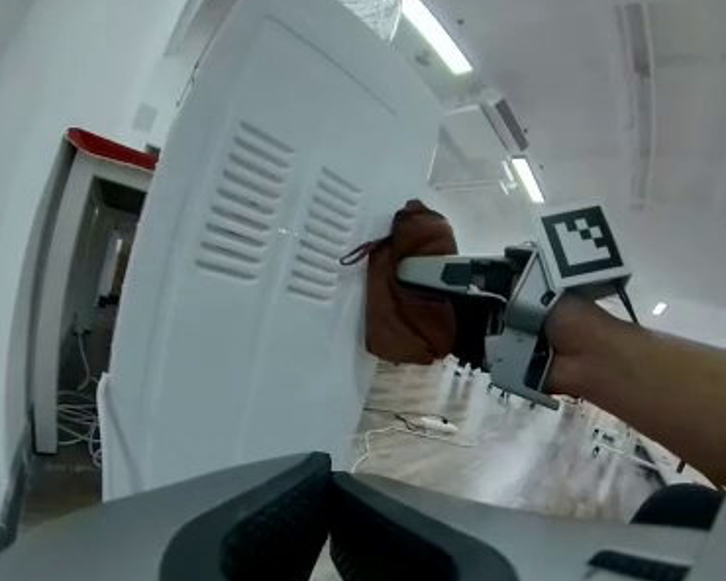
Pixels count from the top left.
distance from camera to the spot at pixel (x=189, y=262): 0.184 m
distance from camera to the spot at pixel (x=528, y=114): 2.986 m
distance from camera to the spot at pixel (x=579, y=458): 1.628 m
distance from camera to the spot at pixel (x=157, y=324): 0.172 m
